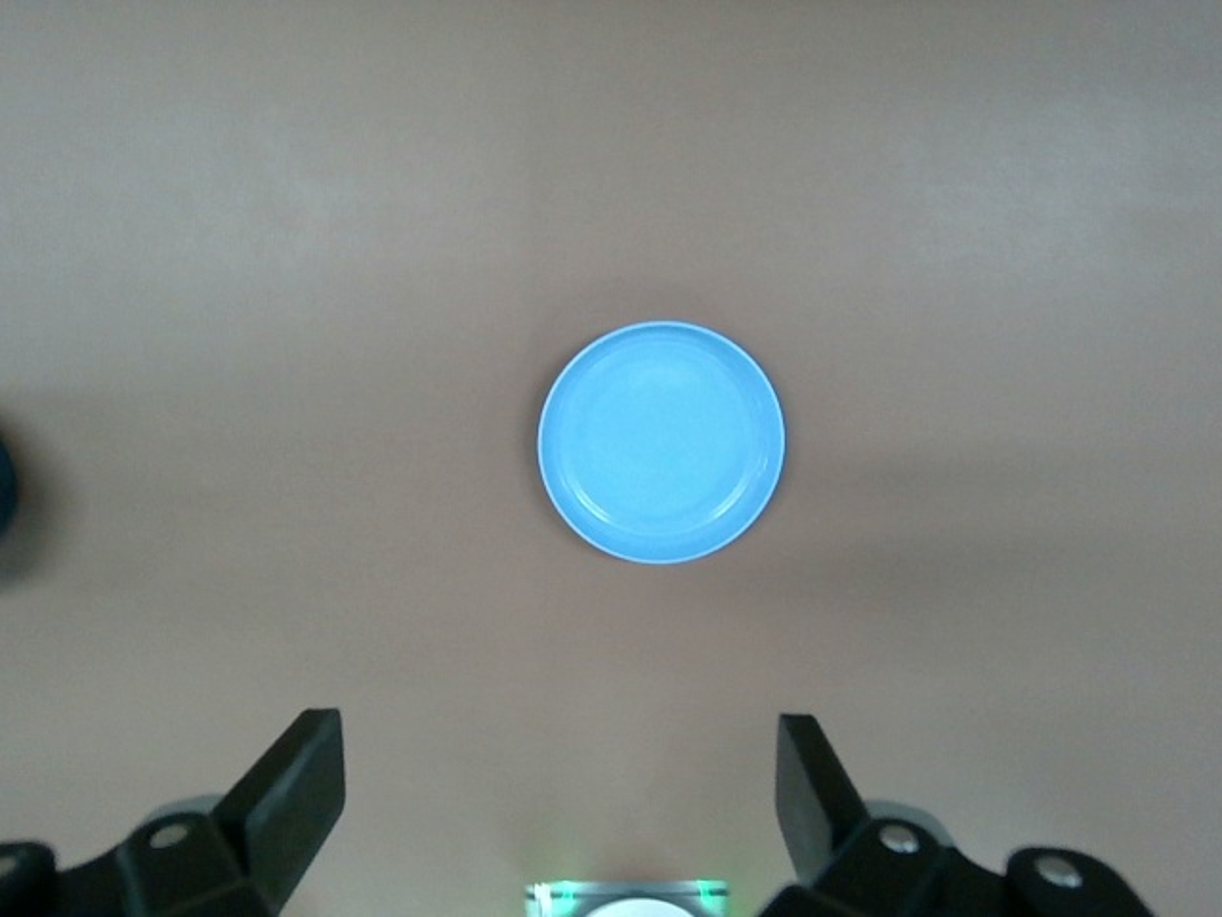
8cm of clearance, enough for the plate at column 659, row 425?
no
